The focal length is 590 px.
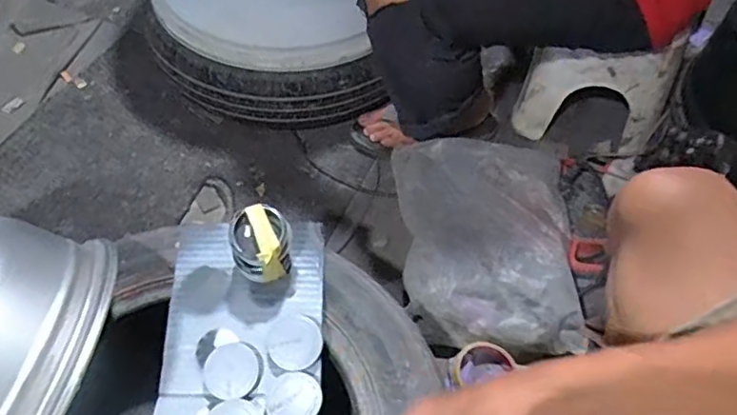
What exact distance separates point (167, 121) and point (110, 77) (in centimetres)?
17.1

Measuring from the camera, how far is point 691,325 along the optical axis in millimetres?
444

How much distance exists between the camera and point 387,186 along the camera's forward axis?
38.98 inches

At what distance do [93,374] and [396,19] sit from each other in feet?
1.842

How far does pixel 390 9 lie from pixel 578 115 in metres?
0.598

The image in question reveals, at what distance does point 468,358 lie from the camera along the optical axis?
2.653ft

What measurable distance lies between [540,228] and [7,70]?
99.2 cm

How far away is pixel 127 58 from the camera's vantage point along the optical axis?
112.9cm

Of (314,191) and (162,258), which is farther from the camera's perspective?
(314,191)

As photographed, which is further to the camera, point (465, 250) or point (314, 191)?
point (314, 191)

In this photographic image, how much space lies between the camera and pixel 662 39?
0.815 metres

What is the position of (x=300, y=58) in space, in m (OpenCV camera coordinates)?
(-0.107, -0.233, 0.929)

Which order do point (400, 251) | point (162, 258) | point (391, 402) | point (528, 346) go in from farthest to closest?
1. point (400, 251)
2. point (528, 346)
3. point (162, 258)
4. point (391, 402)

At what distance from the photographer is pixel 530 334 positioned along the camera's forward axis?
2.576 ft

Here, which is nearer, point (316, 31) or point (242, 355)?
point (242, 355)

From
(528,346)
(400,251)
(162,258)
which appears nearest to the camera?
(162,258)

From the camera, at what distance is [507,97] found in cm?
114.6

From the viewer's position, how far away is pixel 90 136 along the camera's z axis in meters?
1.013

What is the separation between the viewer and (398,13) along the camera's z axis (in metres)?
0.653

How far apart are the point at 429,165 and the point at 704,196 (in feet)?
1.434

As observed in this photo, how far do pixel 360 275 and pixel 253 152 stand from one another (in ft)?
1.284

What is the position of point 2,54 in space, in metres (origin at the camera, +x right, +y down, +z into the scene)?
(-0.696, -0.290, 1.128)

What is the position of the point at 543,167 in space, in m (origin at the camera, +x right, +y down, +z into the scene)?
(0.252, -0.058, 0.855)
